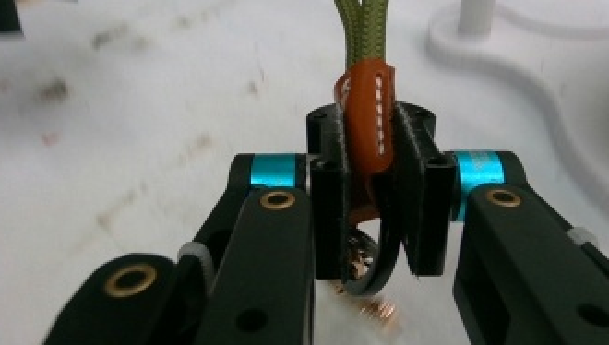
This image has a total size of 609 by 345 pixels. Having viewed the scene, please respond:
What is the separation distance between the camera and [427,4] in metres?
0.293

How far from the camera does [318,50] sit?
28.2 centimetres

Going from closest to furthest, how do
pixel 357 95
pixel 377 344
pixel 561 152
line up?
1. pixel 357 95
2. pixel 377 344
3. pixel 561 152

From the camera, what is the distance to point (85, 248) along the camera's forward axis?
0.214 metres

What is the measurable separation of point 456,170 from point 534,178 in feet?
0.417

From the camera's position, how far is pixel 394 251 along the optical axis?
9.9cm

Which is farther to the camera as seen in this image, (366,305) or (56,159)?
(56,159)

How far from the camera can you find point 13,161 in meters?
0.269

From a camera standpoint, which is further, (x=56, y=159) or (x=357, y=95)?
(x=56, y=159)

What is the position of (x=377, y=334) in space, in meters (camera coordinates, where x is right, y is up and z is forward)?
(0.029, -0.064, 0.158)

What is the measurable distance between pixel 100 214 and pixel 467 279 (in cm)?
20.5

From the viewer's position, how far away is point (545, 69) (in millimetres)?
210

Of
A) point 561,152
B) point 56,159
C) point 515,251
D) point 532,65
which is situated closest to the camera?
point 515,251

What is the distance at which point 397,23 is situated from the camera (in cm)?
28.5

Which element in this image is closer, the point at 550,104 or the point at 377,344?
the point at 377,344

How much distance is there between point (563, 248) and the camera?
60 millimetres

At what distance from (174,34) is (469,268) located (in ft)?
1.051

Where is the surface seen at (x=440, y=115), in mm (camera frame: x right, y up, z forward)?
(77, 33, 222)

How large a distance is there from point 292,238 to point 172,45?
0.300m

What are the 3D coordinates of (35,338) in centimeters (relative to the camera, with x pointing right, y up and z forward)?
(-11.8, -7.3, 18.9)

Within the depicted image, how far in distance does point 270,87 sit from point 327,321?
15.8cm

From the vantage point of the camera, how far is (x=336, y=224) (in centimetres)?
8.7

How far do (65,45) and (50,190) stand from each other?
0.172 metres
